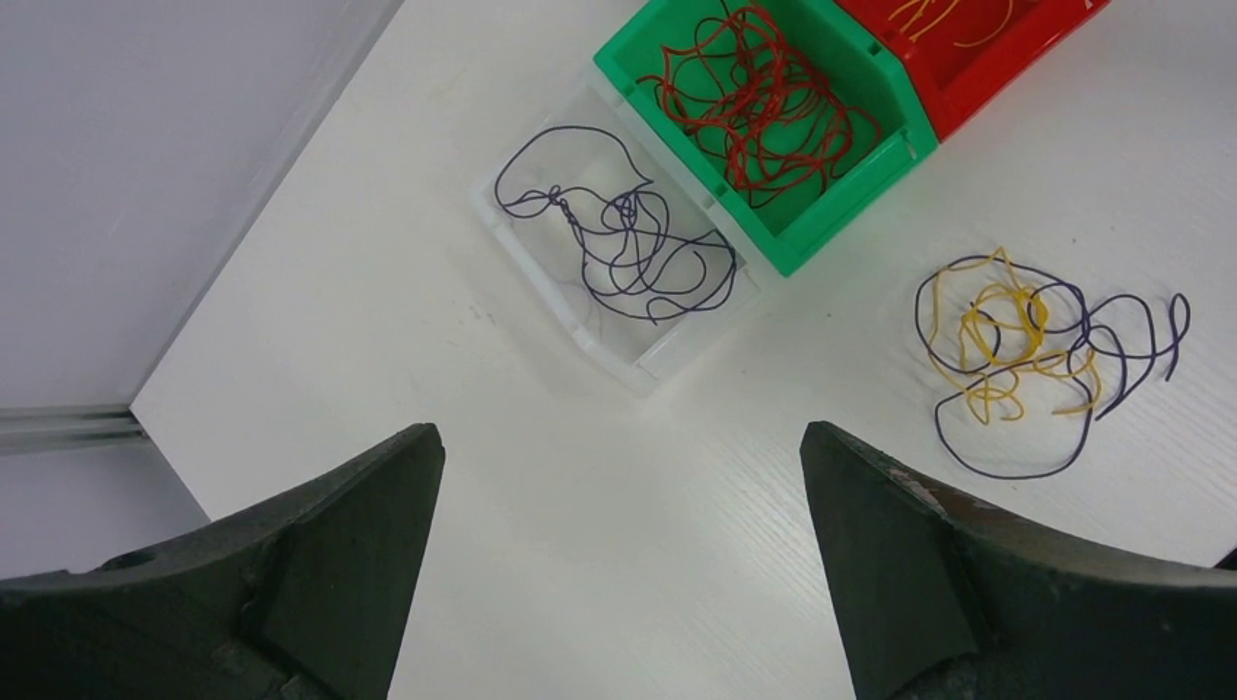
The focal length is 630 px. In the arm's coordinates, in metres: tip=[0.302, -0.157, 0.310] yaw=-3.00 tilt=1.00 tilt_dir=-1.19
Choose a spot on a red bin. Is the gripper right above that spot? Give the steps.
Red bin: at (964, 43)
Spot straight below the gripper: (771, 408)
Offset right in the image ≈ 0.127 m
Offset up in the image ≈ 0.229 m
Image right, in the arm's axes = (cos(yaw), sin(yaw)) = (cos(-3.00), sin(-3.00)) = (-0.990, -0.141)
Image up, in the arm's axes = (-sin(yaw), cos(yaw)) = (0.141, -0.990)
Move = offset right * image right + offset up * image up = 0.127 * (-0.990, -0.141) + 0.229 * (0.141, -0.990) = (-0.093, -0.245) m
New position = tip + move = (0.302, -0.157) + (-0.093, -0.245) = (0.209, -0.402) m
Length of the move = sqrt((-0.093)^2 + (-0.245)^2) = 0.262 m
Lined up (within 0.02 m)? 0.262 >= 0.02, so no
